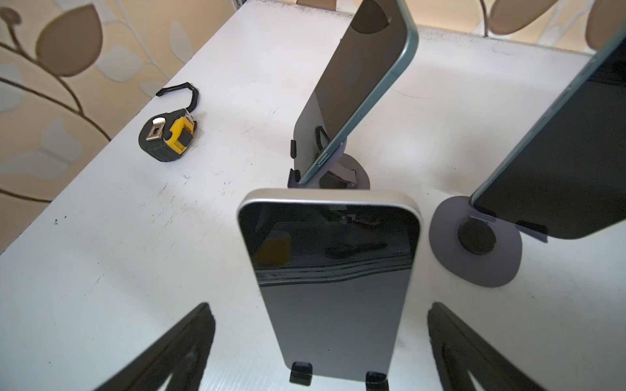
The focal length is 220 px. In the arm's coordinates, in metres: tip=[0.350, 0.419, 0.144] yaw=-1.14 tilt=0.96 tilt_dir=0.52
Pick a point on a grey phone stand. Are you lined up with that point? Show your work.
Grey phone stand: at (342, 173)
Spot straight below the gripper: (335, 314)
Offset right in the image: about 0.015 m
Offset up in the image: about 0.130 m
Image right, in the arm's axes = (cos(yaw), sin(yaw)) = (cos(-1.14), sin(-1.14)) = (0.418, -0.909)
Image up, in the arm's axes = (-sin(yaw), cos(yaw)) = (0.909, 0.418)
Move = offset right * image right + offset up * image up = 0.015 * (0.418, -0.909) + 0.130 * (0.909, 0.418) = (0.124, 0.041) m
Target = tip + move = (0.350, 0.419) + (0.124, 0.041) = (0.474, 0.460) m
Length of the move = sqrt(0.124^2 + 0.041^2) = 0.131 m
Lined up (within 0.02 m)? 0.131 >= 0.02, so no
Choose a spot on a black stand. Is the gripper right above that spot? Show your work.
Black stand: at (474, 240)
Spot straight below the gripper: (335, 314)
Offset right in the image: about 0.139 m
Offset up in the image: about 0.059 m
Image right, in the arm's axes = (cos(yaw), sin(yaw)) = (cos(-1.14), sin(-1.14)) = (0.418, -0.909)
Image up, in the arm's axes = (-sin(yaw), cos(yaw)) = (0.909, 0.418)
Move = offset right * image right + offset up * image up = 0.139 * (0.418, -0.909) + 0.059 * (0.909, 0.418) = (0.112, -0.102) m
Target = tip + move = (0.350, 0.419) + (0.112, -0.102) = (0.462, 0.317) m
Length of the move = sqrt(0.112^2 + (-0.102)^2) = 0.151 m
Lined up (within 0.02 m)? 0.151 >= 0.02, so no
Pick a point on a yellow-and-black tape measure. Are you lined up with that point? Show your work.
Yellow-and-black tape measure: at (166, 135)
Spot straight below the gripper: (335, 314)
Offset right in the image: about -0.215 m
Offset up in the image: about 0.197 m
Image right, in the arm's axes = (cos(yaw), sin(yaw)) = (cos(-1.14), sin(-1.14)) = (0.418, -0.909)
Image up, in the arm's axes = (-sin(yaw), cos(yaw)) = (0.909, 0.418)
Move = offset right * image right + offset up * image up = -0.215 * (0.418, -0.909) + 0.197 * (0.909, 0.418) = (0.089, 0.278) m
Target = tip + move = (0.350, 0.419) + (0.089, 0.278) = (0.439, 0.697) m
Length of the move = sqrt(0.089^2 + 0.278^2) = 0.292 m
Lined up (within 0.02 m)? 0.292 >= 0.02, so no
